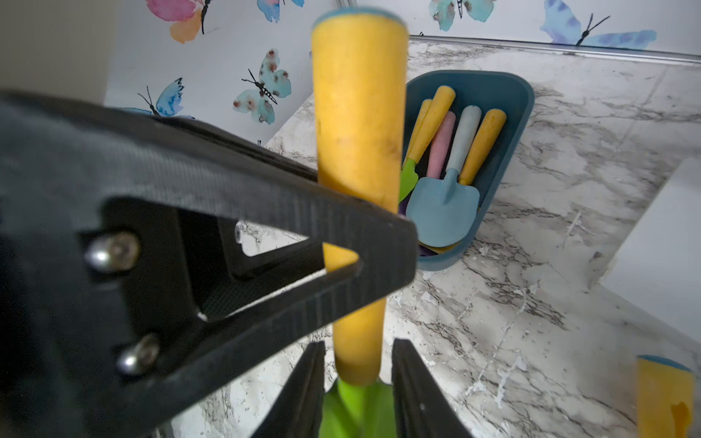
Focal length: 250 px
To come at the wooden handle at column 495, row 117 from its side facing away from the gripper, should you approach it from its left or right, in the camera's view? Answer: right
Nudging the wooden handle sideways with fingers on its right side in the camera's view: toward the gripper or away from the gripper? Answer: toward the gripper
